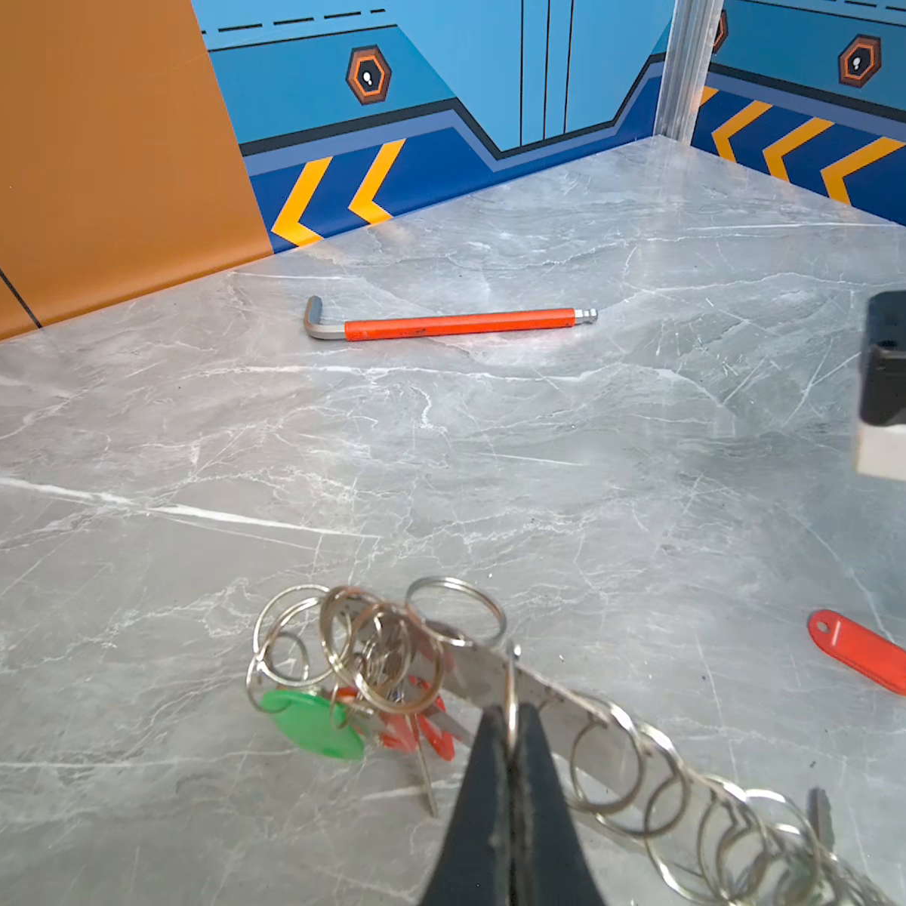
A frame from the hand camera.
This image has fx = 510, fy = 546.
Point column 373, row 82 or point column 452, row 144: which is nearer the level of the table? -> point column 452, row 144
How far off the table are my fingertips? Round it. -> 13 cm
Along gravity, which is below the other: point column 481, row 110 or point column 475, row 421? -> point column 475, row 421
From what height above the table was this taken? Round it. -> 24 cm
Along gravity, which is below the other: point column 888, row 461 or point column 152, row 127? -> point column 152, row 127
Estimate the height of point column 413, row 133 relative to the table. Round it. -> 5 cm
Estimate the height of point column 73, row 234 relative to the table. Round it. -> 4 cm
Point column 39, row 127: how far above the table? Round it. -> 11 cm
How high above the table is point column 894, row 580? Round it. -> 0 cm
